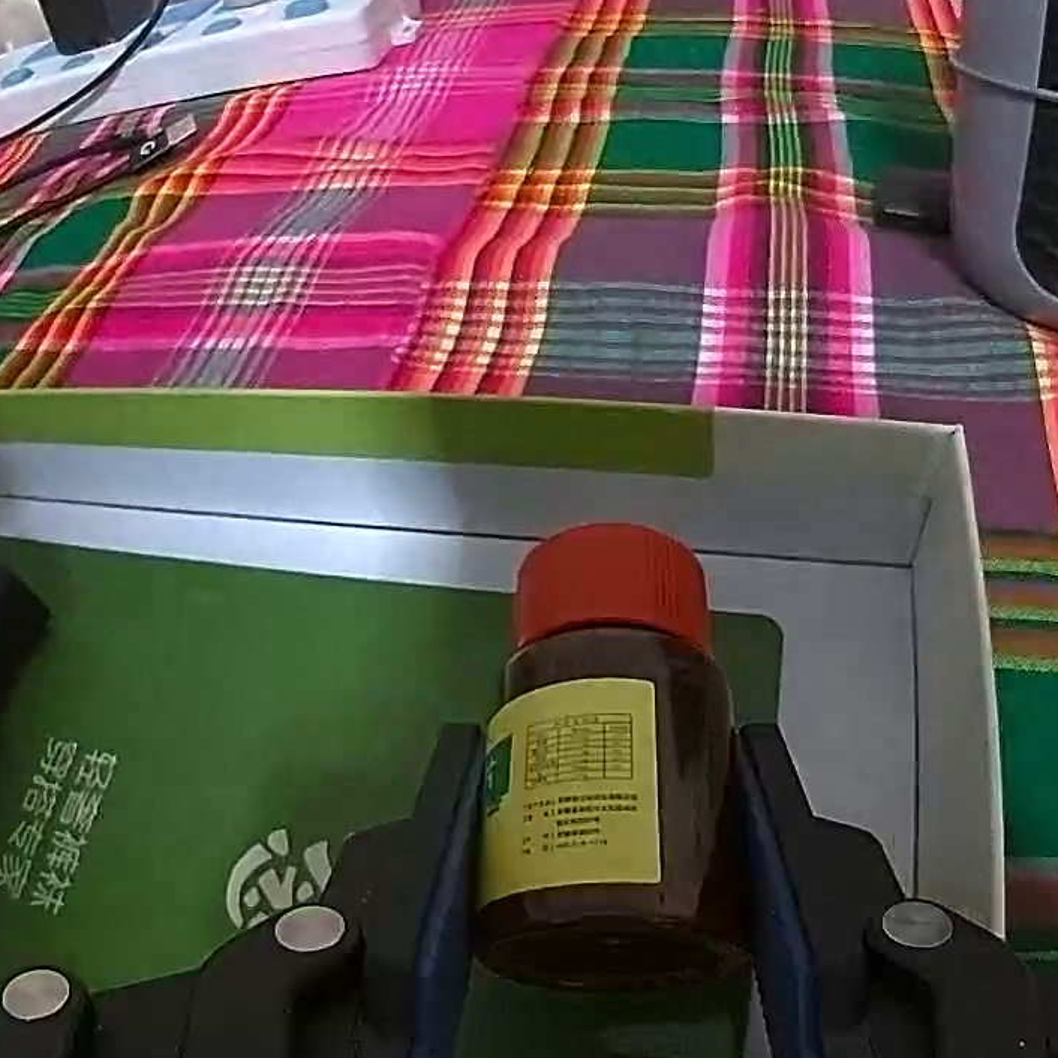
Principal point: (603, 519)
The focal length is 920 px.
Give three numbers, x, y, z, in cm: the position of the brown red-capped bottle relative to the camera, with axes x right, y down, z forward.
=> 0.1, 3.4, 9.0
